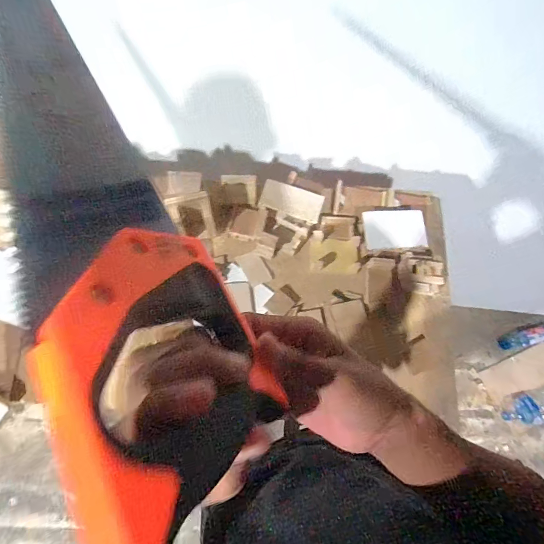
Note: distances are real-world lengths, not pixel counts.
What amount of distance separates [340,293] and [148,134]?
814 millimetres

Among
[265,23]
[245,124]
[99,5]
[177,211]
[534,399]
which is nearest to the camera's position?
[177,211]

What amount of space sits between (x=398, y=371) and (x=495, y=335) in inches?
39.11

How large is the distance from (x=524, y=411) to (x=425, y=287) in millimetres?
1034

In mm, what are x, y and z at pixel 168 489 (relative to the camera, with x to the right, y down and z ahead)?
(-35, 75, 123)

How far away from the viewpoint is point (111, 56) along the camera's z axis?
37.98 inches

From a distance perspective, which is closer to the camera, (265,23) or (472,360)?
(265,23)

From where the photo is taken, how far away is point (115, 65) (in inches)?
38.76

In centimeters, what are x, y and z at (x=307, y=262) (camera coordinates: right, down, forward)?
(7.9, -2.2, 79.2)

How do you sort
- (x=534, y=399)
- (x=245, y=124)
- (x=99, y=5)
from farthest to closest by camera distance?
(x=534, y=399), (x=245, y=124), (x=99, y=5)

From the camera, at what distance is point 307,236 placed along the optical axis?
2.592 feet

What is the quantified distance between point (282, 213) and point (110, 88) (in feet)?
2.16

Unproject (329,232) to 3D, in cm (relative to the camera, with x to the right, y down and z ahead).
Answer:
(13.2, -9.1, 82.0)

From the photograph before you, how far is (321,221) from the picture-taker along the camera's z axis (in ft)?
2.69

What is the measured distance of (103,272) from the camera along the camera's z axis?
0.531 ft

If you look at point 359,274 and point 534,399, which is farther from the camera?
point 534,399

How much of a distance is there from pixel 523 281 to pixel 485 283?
13.0 centimetres

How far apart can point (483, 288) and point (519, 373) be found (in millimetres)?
366

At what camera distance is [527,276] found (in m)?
1.38

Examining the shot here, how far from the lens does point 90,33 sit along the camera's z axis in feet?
2.99

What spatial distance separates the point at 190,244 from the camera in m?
0.23

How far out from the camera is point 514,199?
1.23 meters

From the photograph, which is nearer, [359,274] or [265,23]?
[359,274]
